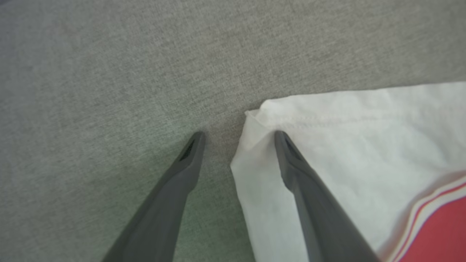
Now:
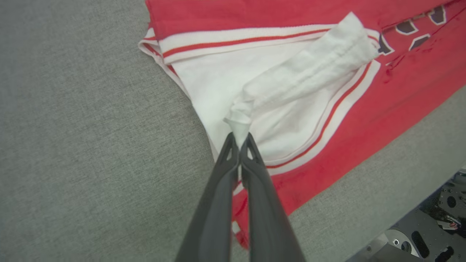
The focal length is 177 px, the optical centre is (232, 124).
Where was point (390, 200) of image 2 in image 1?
out of view
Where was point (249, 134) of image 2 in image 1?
moved
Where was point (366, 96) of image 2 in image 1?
out of view
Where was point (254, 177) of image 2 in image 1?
on the gripper
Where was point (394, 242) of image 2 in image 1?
out of view
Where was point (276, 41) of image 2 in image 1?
out of view
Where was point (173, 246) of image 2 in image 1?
out of view
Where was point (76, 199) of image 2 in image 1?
out of view
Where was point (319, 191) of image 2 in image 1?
out of view
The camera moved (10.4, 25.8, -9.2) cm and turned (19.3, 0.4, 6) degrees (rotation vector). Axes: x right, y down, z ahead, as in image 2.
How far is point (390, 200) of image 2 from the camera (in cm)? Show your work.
Same point in image 1: out of view, so can't triangulate
Depth by eye ≈ 15.3 cm
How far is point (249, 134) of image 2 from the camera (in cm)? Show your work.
Same point in image 1: it moved, so can't triangulate
Depth by eye ≈ 9.7 cm
